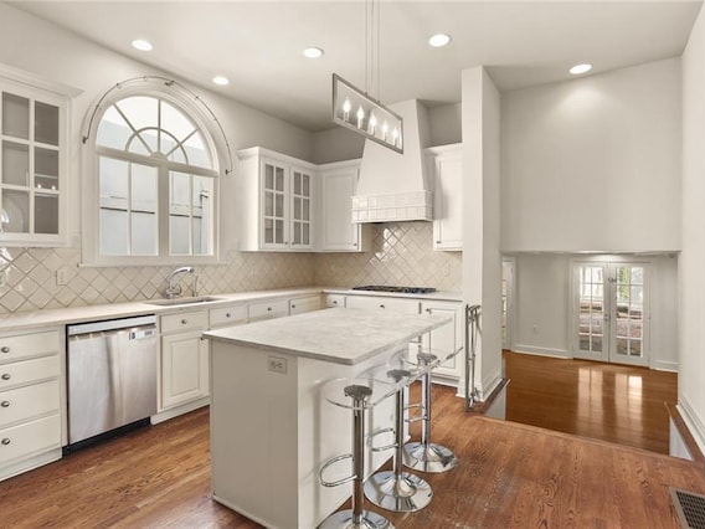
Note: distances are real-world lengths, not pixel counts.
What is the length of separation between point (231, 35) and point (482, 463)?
352 cm

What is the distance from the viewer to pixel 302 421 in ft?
6.19

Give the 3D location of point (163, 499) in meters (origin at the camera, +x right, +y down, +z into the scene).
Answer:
(-1.02, 1.26, 2.18)

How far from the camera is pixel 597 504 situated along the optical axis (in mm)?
2235

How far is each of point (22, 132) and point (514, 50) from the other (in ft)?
12.0

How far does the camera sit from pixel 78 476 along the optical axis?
2.39 m

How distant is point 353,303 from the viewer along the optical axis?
4.59m

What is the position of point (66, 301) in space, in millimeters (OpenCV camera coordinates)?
(-2166, 277, 3046)

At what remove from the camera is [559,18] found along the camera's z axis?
2997 mm

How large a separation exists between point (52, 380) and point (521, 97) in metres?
4.64

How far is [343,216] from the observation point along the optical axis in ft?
16.7

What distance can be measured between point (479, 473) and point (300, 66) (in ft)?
11.4

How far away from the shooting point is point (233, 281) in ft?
14.6

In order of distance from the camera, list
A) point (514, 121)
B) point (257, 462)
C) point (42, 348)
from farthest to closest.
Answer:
point (514, 121) → point (42, 348) → point (257, 462)

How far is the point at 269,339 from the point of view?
6.56 feet

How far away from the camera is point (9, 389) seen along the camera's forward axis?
7.56 feet

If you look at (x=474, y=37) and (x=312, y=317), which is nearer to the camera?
(x=312, y=317)

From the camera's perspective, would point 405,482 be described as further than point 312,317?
No

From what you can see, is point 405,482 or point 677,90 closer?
point 405,482

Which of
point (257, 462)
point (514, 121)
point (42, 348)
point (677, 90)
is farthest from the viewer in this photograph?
point (514, 121)

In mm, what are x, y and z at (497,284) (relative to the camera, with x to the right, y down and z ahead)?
(1441, 206, 4218)

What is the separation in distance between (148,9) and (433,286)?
370 cm

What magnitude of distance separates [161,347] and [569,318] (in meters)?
5.89
